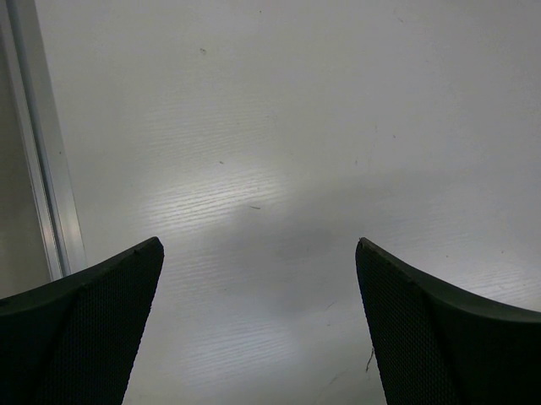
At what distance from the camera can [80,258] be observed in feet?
1.042

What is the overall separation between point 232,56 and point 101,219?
207mm

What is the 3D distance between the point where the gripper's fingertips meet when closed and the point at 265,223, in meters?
0.184

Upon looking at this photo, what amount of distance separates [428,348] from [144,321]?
3.93 inches

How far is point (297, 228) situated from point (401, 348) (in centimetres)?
24.2

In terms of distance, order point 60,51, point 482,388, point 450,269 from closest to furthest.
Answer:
1. point 482,388
2. point 60,51
3. point 450,269

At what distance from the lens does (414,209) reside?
0.347 meters

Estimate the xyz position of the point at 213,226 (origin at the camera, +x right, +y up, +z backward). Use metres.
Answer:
(-0.056, -0.021, -0.329)

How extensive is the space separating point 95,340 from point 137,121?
0.273 m

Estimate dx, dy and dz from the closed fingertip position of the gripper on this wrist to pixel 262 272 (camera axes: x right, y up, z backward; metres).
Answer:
(-0.002, -0.051, -0.183)

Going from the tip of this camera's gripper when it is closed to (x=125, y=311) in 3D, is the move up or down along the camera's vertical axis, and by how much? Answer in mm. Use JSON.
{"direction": "down", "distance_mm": 19}

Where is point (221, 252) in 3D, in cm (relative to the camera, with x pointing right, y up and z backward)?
(-4.9, -4.7, -32.9)

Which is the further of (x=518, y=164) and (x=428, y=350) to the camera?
(x=518, y=164)

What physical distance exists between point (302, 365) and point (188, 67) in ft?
1.051

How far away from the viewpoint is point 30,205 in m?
0.317

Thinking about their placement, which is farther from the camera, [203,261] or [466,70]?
[466,70]

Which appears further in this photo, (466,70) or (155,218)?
(466,70)

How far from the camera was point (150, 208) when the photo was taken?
1.062ft

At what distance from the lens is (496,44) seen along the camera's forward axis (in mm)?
357

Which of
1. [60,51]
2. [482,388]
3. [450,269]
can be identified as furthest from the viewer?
[450,269]

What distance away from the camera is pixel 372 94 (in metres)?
0.344

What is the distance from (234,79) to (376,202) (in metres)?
0.191

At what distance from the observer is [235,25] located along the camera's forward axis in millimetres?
333

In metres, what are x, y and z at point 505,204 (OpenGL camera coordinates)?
(0.255, 0.001, -0.356)

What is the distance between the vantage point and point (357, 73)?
1.126 ft

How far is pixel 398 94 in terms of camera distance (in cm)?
34.7

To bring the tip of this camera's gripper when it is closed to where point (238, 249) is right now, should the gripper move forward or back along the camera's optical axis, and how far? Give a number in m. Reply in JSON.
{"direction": "forward", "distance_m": 0.181}
